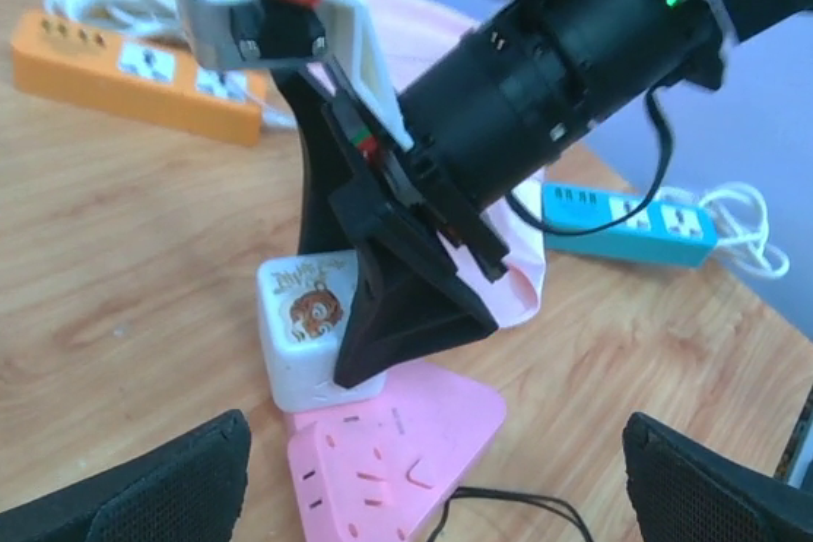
<question>Determine which of the white plug at (307, 284) and the orange socket strip is farther from the gripper's fingertips and name it.</question>
<answer>The orange socket strip</answer>
<question>From the camera's view, compared with the orange socket strip, is the smooth pink plastic plug at (384, 452) right or left?</question>
<answer>Right</answer>
<question>which way does the orange socket strip move in the image to get to the smooth pink plastic plug at (384, 452), up or down?</question>
<answer>Down</answer>
<question>Would the gripper's fingertips stop short of the smooth pink plastic plug at (384, 452) on a forward move of 3 centimetres? (yes/no)</question>
<answer>Yes</answer>
